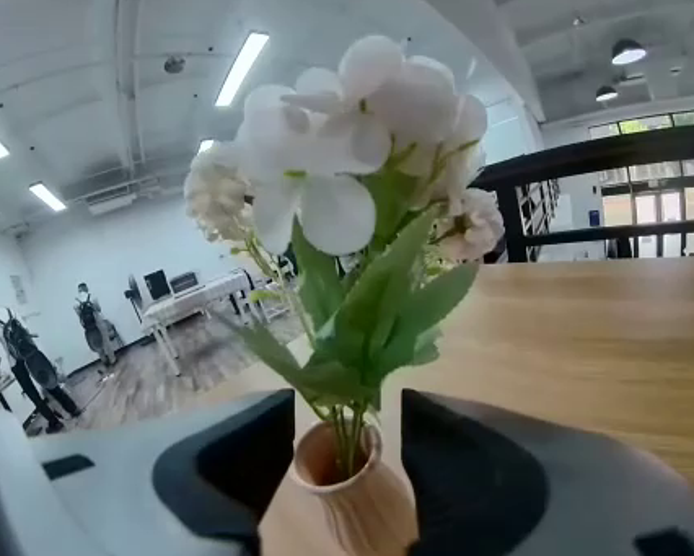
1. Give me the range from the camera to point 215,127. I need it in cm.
406.7
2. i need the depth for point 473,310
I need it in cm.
44.4
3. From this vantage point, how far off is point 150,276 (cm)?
376.2
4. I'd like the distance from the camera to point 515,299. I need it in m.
0.425
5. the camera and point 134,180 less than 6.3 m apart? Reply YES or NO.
YES
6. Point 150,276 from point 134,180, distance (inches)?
75.7
